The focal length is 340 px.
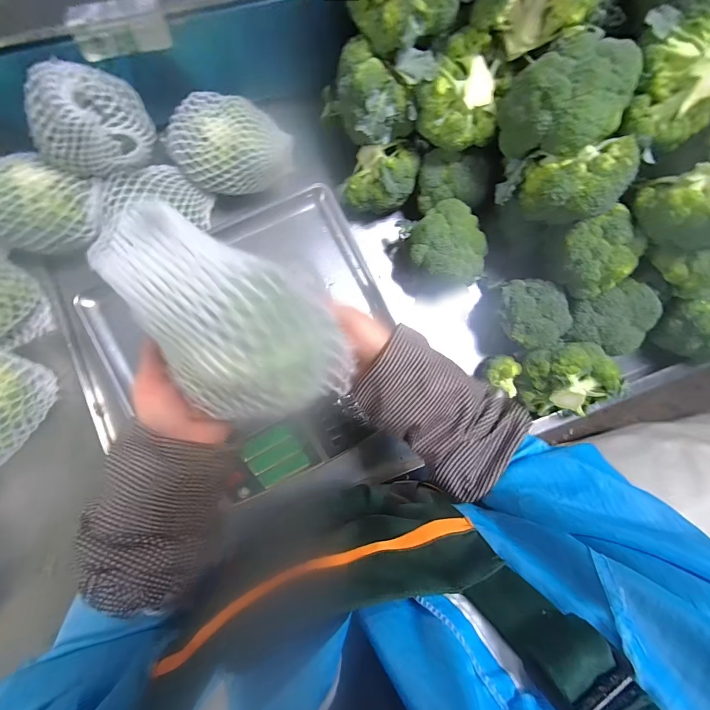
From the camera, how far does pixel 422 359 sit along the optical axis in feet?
1.20

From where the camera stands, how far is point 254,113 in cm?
44.7

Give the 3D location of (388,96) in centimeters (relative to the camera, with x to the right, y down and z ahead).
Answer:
(4.1, -31.7, 41.6)

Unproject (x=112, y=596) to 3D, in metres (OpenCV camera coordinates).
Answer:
(-0.189, 0.188, 0.264)

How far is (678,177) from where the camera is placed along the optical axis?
400 millimetres

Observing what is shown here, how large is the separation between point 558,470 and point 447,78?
438mm

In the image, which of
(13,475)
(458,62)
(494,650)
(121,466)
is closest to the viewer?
(494,650)

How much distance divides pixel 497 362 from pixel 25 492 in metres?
0.82

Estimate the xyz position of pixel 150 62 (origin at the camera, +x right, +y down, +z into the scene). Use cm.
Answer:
(-28.5, -40.8, 47.3)

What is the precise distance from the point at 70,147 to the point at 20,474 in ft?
1.74

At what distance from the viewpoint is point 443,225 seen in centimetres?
46.9

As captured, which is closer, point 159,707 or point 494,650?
point 494,650

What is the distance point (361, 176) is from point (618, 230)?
34.2 centimetres

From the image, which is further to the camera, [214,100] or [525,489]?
[214,100]

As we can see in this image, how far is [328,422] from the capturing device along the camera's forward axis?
0.48 meters

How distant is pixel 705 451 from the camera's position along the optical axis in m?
1.00

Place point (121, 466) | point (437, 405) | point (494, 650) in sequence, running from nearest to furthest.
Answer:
point (494, 650) → point (121, 466) → point (437, 405)

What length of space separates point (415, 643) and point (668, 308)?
0.61 meters

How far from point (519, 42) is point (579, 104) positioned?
0.11 meters

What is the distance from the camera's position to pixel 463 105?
40.8 centimetres

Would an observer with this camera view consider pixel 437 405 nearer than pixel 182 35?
Yes

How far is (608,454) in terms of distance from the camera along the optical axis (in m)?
1.18

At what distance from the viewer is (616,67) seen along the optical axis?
13.35 inches
